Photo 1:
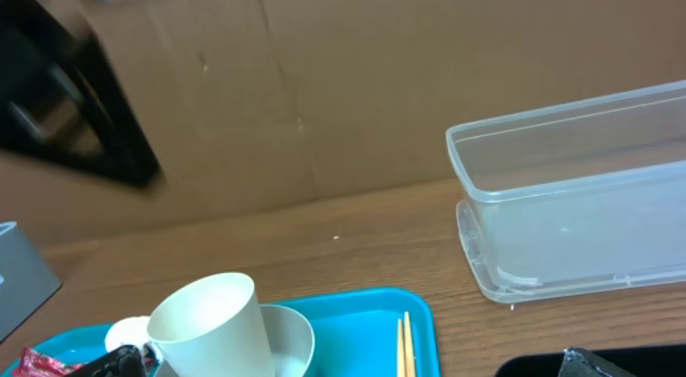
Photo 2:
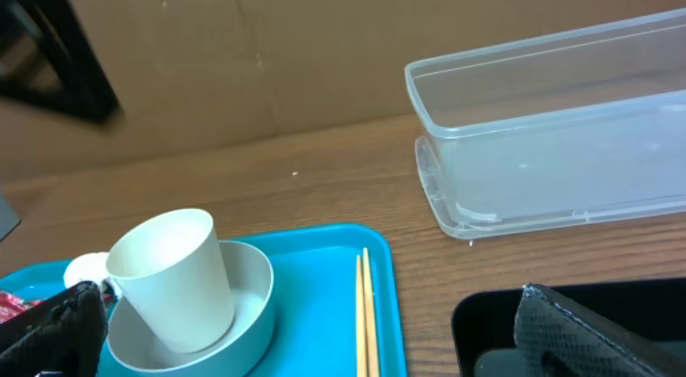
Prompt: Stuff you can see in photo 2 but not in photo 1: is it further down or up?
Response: Down

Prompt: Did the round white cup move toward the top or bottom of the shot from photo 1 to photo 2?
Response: Top

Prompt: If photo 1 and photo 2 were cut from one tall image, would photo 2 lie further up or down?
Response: Down

